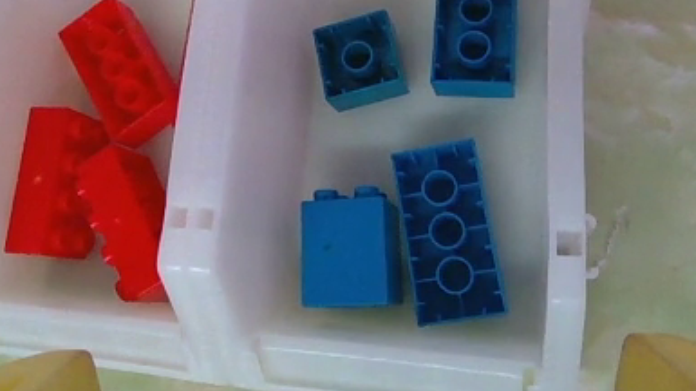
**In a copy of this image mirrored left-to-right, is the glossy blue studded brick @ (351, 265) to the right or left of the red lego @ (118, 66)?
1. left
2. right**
1

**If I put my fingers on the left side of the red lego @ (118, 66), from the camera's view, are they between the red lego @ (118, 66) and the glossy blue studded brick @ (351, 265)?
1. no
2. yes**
1

